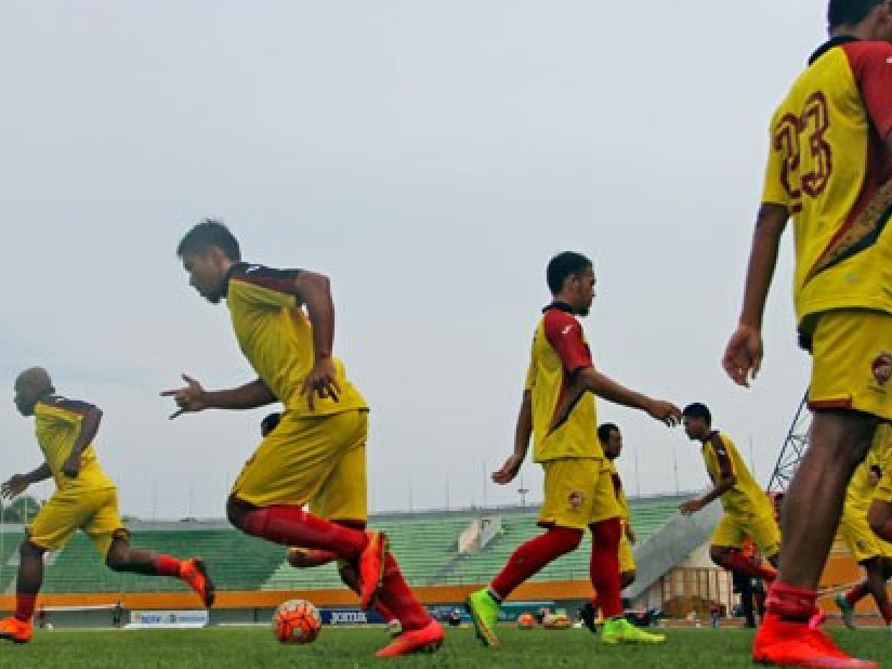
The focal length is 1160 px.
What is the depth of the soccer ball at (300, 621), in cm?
786.3
